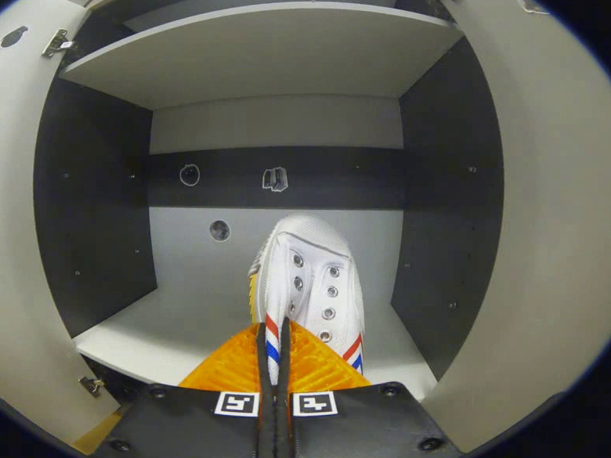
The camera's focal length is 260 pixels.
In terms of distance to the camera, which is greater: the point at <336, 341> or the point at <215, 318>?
the point at <215, 318>
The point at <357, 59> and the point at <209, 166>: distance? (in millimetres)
316 mm
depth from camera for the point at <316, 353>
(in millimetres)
108 mm
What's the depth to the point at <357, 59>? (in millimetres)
256 mm
